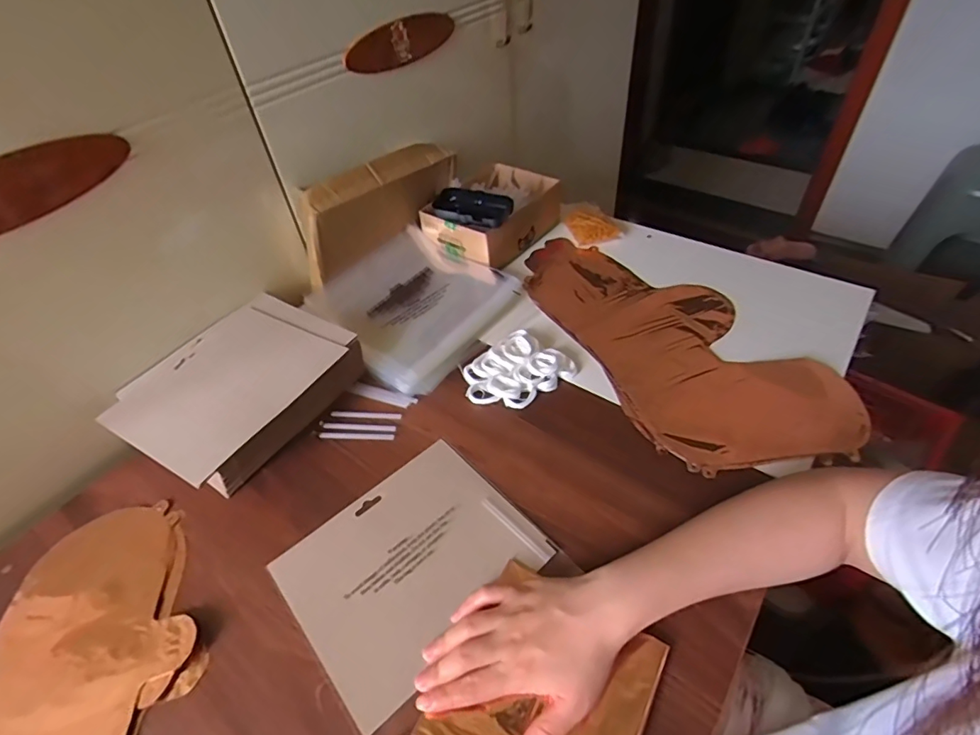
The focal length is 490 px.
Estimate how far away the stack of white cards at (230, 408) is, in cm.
54.3
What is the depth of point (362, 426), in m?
0.53
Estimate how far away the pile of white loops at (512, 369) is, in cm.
56.3
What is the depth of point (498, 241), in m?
0.71
